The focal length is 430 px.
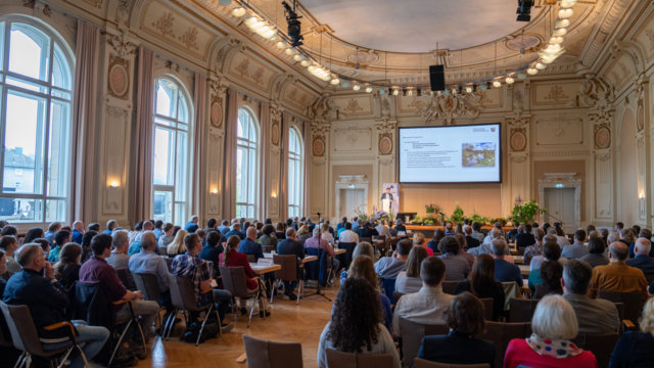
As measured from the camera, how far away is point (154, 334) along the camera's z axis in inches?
201

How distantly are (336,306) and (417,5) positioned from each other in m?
10.2

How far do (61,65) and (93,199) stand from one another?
103 inches

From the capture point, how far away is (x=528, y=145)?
52.8 ft

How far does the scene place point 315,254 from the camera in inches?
302

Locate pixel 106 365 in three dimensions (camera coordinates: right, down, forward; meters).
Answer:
(-2.10, 1.73, 4.09)

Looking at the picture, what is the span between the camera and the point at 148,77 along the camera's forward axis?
9609 mm

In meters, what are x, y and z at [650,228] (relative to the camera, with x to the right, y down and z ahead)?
(8.15, 1.12, 10.79)

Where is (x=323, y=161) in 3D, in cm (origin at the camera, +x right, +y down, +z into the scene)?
(-16, -100, 1861)

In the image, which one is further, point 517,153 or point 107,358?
point 517,153

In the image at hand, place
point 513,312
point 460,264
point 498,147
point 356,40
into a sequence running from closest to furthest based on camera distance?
1. point 513,312
2. point 460,264
3. point 356,40
4. point 498,147

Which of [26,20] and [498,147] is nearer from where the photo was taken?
[26,20]

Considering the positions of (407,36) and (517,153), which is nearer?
(407,36)

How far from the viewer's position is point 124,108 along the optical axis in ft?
29.7

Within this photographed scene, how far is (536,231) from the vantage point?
21.6 feet

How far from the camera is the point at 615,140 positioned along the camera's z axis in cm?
1452

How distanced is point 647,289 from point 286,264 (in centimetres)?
444

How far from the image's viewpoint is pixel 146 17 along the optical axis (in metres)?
9.36

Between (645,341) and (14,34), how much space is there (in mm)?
9352

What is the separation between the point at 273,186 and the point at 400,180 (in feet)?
17.2

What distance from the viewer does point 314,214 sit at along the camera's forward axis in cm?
1850

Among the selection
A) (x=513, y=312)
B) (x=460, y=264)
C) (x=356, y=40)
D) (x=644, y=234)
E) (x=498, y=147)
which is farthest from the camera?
(x=498, y=147)

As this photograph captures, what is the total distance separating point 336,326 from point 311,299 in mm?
5090
